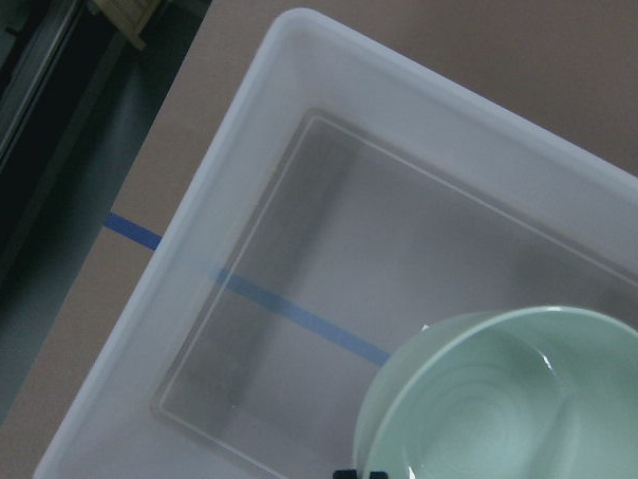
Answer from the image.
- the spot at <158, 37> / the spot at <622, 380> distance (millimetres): 1226
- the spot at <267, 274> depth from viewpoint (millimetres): 307
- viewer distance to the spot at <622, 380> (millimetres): 202
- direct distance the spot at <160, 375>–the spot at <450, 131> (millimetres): 223
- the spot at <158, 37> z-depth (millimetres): 1177
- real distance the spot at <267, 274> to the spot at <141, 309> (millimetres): 105
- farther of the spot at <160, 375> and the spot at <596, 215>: spot at <160, 375>
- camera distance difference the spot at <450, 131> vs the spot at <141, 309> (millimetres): 37
